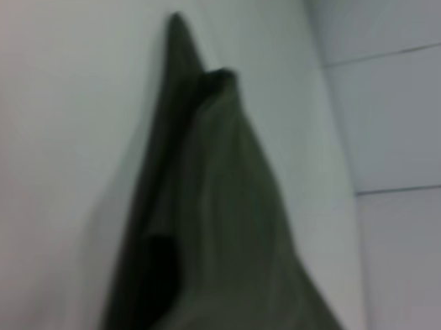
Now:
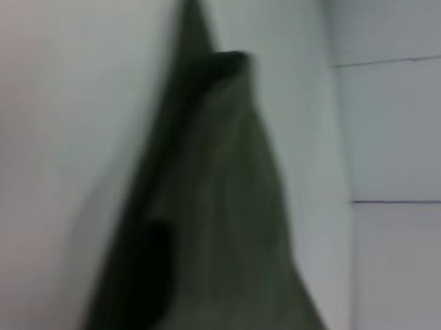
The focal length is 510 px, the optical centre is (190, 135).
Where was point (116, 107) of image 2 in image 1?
[119, 131]
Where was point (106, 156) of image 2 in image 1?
[114, 176]
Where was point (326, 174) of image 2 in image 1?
[325, 170]
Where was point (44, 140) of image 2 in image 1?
[61, 168]
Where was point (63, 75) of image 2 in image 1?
[72, 110]
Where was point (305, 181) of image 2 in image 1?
[303, 180]
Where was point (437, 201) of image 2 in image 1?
[436, 188]
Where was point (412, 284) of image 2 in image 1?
[419, 270]
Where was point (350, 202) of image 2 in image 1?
[352, 195]
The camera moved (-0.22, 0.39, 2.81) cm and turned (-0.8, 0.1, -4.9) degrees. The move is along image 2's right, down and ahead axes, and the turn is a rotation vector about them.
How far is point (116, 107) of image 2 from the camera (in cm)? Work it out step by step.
In image 1: (119, 131)
Lens distortion: small
Corrected for the turn = (119, 131) rotated by (0.8, -0.1, 4.9) degrees = (119, 118)
Parallax in y = 118 - 107 = 11 px
Pixels from centre = 118 - 135 = -17 px
Depth = (focal length * move down - pixels from centre * move ahead) / parallax = (510 * 0.39 - (-17) * 2.81) / 11 = (198.9 - (-47.77)) / 11 = 246.67 / 11 = 22.4 cm
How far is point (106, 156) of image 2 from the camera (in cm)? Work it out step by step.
In image 1: (114, 176)
Lens distortion: small
Corrected for the turn = (114, 176) rotated by (0.8, -0.1, 4.9) degrees = (110, 162)
Parallax in y = 162 - 156 = 6 px, too small to triangulate
Depth ≈ 20.8 cm
